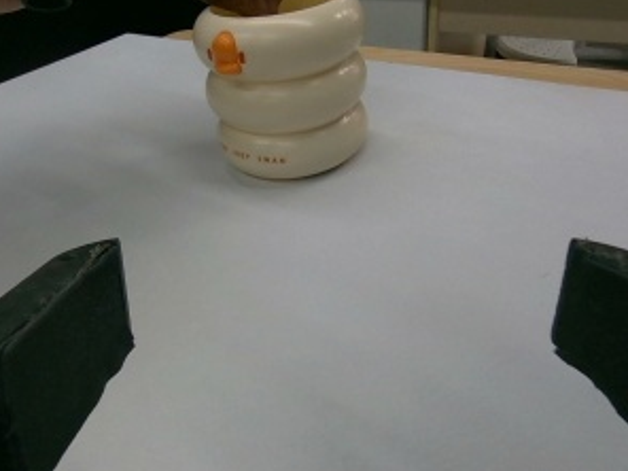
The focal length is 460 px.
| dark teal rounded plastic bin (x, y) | not in the image |
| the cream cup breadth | 3.9 inches |
